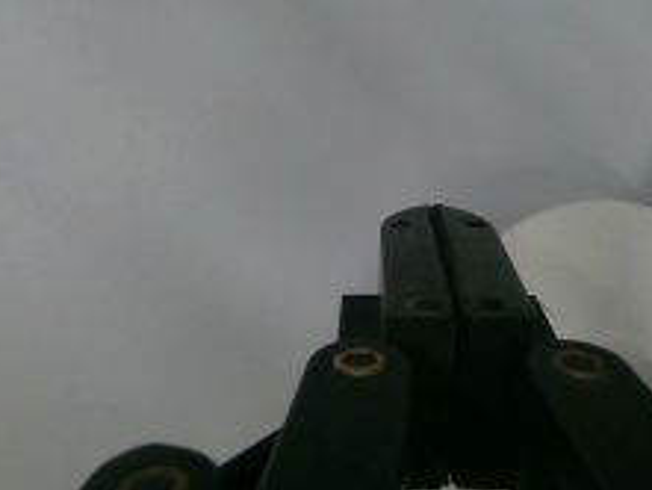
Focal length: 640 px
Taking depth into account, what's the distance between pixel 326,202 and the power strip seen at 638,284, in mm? 88 millimeters
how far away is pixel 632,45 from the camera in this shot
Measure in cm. 19.7 centimeters
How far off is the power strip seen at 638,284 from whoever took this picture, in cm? 16.8 centimeters
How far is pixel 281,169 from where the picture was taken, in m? 0.179 meters
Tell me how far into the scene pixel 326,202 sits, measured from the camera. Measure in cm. 18.0 centimeters
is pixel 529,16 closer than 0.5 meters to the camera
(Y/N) Y
